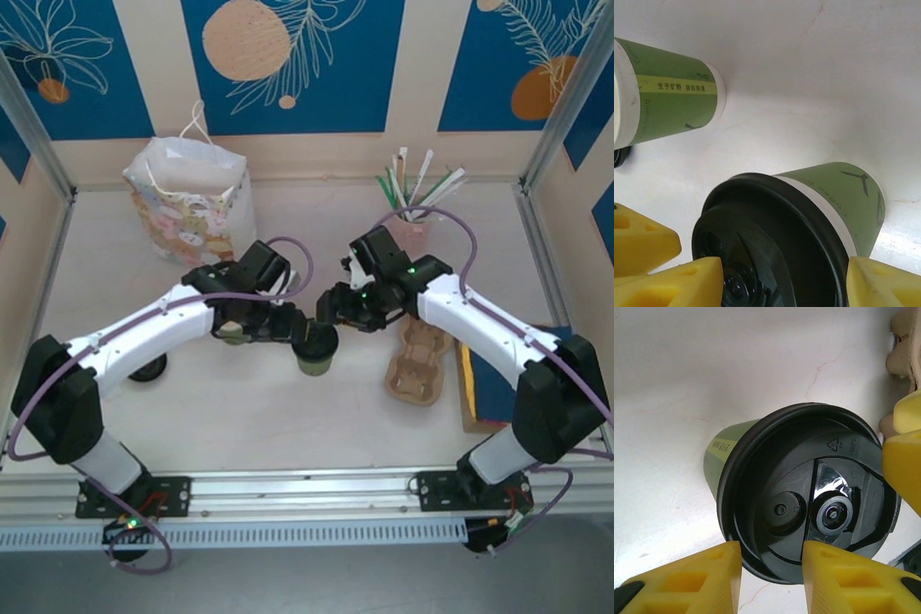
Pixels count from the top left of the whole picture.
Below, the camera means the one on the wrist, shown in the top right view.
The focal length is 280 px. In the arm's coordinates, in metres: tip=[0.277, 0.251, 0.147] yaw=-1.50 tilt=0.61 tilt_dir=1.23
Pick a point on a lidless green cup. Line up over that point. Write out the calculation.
Lidless green cup: at (661, 96)
Spot straight below the gripper: (799, 258)
Error right in the picture ≈ -0.144 m
Error up in the picture ≈ 0.059 m
Picture right, in the arm's axes = (cos(yaw), sin(yaw)) = (cos(-1.50), sin(-1.50)) = (0.071, -0.997)
Picture up, in the arm's axes = (-sin(yaw), cos(yaw)) = (0.997, 0.071)
Move = error right × picture right + error up × picture up = -0.144 × (0.071, -0.997) + 0.059 × (0.997, 0.071) = (0.049, 0.148) m
Target = tip + move = (0.277, 0.251) + (0.049, 0.148) = (0.326, 0.399) m
Distance to move = √(0.049² + 0.148²) = 0.156 m
Lined up before the move (within 0.02 m)? 0.156 ≥ 0.02, so no
